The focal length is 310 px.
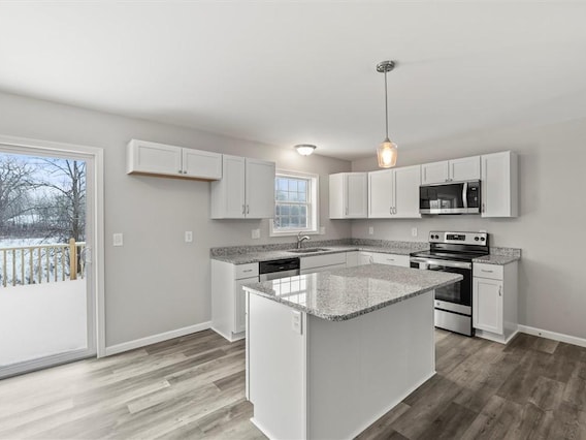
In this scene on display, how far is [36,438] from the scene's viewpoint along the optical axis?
2.02 meters

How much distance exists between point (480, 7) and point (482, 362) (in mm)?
2910

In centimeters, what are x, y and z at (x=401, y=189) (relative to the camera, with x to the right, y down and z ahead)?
(162, -45, 455)

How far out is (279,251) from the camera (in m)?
4.54

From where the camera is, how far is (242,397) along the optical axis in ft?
7.91

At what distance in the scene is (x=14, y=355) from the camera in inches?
114

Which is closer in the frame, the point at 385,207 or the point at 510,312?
the point at 510,312

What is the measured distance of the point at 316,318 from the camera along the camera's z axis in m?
1.73

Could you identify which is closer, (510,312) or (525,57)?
(525,57)

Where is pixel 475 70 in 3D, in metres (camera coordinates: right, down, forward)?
(1.35, -1.11, 2.25)

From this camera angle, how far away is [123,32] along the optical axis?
1876mm

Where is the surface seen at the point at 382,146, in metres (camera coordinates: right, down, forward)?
(0.65, -0.53, 2.22)

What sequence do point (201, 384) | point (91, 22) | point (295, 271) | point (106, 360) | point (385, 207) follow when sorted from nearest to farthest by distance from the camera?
1. point (91, 22)
2. point (201, 384)
3. point (106, 360)
4. point (295, 271)
5. point (385, 207)

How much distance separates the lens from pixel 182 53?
210 cm

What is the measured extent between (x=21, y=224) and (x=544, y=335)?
18.1 feet

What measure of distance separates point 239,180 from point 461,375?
3.08 m

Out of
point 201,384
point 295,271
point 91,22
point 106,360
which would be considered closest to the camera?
point 91,22

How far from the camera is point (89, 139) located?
3.15m

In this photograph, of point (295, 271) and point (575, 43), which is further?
point (295, 271)

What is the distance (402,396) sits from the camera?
2324 mm

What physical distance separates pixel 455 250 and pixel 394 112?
7.20ft

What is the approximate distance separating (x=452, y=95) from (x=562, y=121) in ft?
5.46

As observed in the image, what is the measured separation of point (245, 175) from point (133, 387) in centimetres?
245
